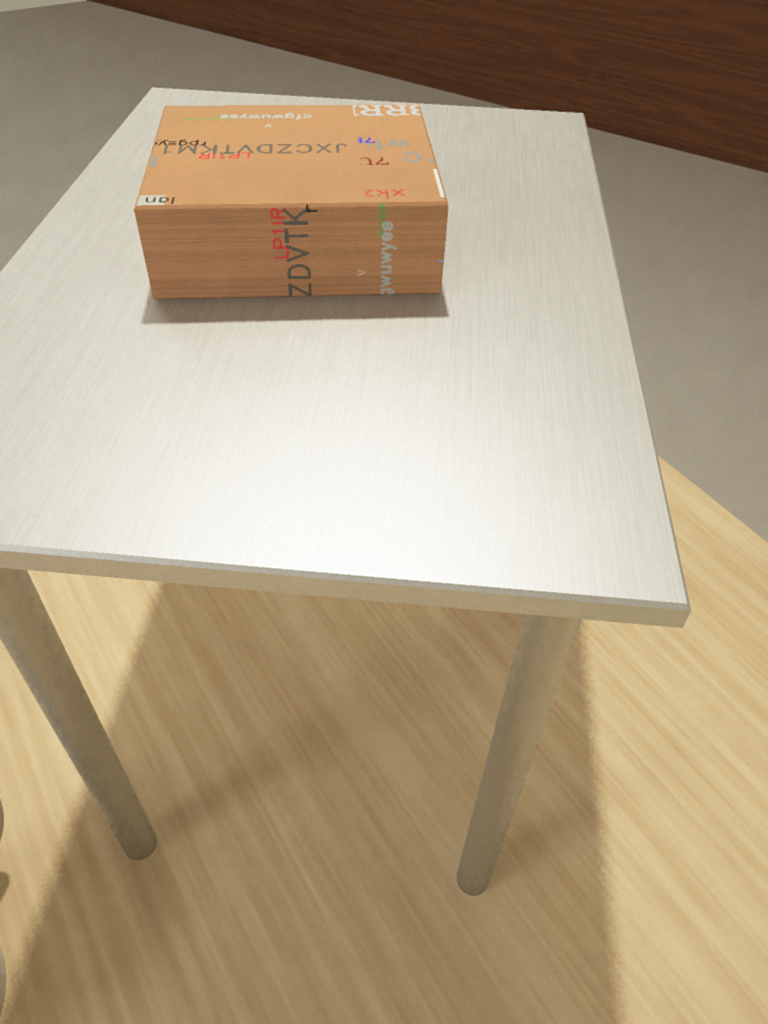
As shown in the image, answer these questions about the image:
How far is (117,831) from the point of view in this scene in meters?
0.330

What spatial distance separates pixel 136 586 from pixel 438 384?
0.309 m

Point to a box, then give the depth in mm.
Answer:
(292, 202), 212 mm

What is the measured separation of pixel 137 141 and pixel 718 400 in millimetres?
1731

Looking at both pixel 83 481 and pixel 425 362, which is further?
pixel 425 362

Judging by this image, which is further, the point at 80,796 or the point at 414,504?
the point at 80,796

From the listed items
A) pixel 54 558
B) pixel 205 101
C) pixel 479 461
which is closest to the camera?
pixel 54 558

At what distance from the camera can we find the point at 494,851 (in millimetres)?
310

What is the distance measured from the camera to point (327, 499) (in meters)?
0.176

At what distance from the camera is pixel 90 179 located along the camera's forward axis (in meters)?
0.282

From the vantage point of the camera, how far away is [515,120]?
0.329 metres

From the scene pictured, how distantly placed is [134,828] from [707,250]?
93.76 inches

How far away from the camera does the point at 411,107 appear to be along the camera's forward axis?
26.1 centimetres

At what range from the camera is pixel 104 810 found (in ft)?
1.033

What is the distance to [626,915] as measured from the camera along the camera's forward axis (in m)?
0.343

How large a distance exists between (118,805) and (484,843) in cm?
14.5

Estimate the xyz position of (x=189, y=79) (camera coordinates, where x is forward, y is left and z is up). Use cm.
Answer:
(312.6, 77.2, 171.7)

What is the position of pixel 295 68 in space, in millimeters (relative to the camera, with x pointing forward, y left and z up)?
(3242, 364, 1825)
